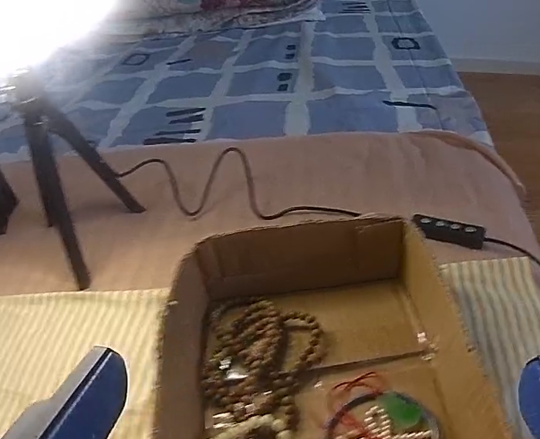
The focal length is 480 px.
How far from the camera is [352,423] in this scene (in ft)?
0.91

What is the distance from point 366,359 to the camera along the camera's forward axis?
30.9 cm

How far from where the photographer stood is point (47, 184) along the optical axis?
0.40 metres

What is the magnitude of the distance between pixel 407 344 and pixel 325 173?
9.55 inches

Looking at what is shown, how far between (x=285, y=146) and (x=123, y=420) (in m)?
0.37

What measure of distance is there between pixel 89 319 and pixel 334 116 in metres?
0.43

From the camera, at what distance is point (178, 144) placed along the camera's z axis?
0.61 m

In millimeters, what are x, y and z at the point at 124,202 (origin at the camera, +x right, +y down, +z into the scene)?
(-158, -18, 501)

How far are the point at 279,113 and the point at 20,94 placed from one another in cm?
38.7

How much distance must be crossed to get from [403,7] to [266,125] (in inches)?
29.68

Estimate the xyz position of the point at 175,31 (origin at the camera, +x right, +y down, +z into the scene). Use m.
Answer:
(-0.242, -0.463, 1.102)

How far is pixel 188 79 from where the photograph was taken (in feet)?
2.78

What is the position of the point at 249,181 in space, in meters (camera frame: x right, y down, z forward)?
(-0.022, -0.041, 0.519)

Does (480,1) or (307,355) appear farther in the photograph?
(480,1)

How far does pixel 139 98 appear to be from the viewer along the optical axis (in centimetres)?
79.8

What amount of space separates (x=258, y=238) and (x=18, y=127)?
670 millimetres

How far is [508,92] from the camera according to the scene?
1.39 meters

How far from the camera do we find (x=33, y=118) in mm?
383

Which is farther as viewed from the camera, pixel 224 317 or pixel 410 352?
pixel 224 317

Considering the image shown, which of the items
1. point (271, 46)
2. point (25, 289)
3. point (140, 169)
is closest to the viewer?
point (25, 289)

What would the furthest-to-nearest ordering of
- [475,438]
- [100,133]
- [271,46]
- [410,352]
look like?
[271,46], [100,133], [410,352], [475,438]

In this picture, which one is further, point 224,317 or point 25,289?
point 25,289

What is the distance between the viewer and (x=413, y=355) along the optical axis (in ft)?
1.01
